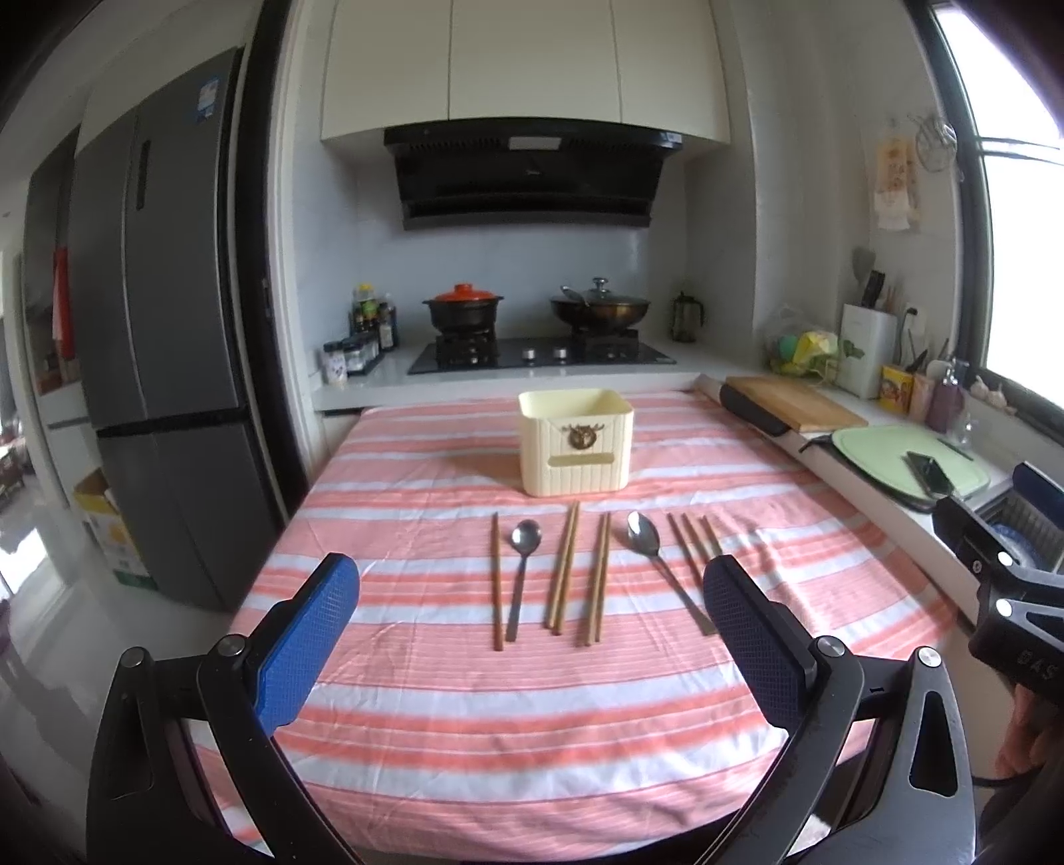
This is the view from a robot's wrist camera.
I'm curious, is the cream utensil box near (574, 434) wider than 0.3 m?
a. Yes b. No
b.
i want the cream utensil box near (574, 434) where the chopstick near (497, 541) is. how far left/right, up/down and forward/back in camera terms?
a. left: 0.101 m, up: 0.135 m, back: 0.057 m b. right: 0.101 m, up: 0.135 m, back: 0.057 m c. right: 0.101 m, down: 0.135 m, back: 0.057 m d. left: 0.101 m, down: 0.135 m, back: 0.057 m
d.
